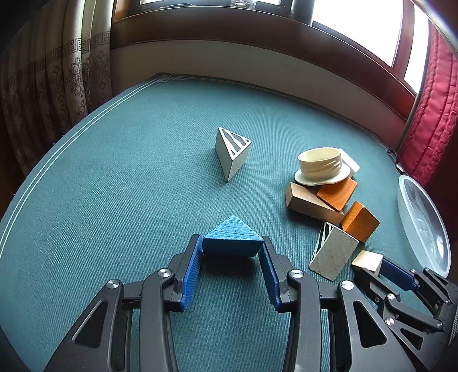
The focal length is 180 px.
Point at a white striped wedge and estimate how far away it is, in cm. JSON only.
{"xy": [232, 153], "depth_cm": 15.5}
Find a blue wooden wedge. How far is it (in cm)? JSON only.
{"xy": [232, 236], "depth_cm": 10.5}
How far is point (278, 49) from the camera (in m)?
0.336
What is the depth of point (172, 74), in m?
0.413
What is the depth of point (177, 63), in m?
0.395
